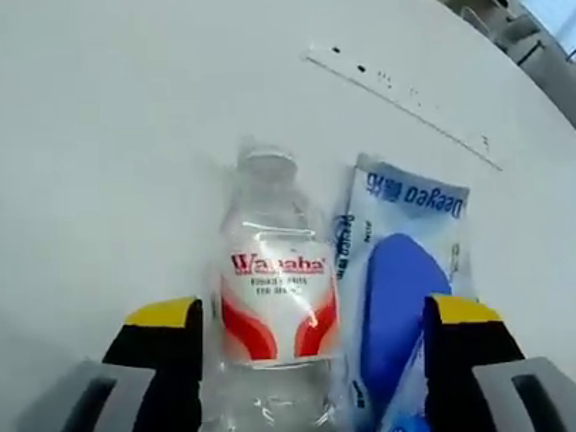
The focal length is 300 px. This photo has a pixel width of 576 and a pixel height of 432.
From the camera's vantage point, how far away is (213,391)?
0.133m

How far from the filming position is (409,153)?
254 mm

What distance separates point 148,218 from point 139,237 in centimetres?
1.2

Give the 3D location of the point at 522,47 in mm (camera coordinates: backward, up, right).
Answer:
(-1671, 1352, 1996)

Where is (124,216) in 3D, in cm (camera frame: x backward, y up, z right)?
(-15.1, -0.3, -9.1)

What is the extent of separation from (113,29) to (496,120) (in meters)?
0.521

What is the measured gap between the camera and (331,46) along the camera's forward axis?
0.925 ft

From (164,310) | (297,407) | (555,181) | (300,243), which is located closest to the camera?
(164,310)

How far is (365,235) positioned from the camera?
0.622 ft

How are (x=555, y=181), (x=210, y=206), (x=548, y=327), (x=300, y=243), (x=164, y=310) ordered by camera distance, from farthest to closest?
1. (x=555, y=181)
2. (x=548, y=327)
3. (x=210, y=206)
4. (x=300, y=243)
5. (x=164, y=310)

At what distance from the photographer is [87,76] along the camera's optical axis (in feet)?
0.555

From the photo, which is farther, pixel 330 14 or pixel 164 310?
pixel 330 14

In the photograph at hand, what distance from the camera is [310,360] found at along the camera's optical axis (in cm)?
10.4

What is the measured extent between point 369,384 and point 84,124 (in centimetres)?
23.5

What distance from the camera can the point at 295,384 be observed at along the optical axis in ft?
0.486

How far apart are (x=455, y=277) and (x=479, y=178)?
0.147 m

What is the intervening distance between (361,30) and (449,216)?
26.3cm

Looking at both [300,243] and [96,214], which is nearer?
[300,243]

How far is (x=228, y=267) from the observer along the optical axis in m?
0.117

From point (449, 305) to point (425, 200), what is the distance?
0.432 ft

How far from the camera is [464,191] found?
0.211 m

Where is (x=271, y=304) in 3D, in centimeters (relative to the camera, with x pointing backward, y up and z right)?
(-10.8, -3.3, -0.6)

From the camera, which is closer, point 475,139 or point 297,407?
point 297,407
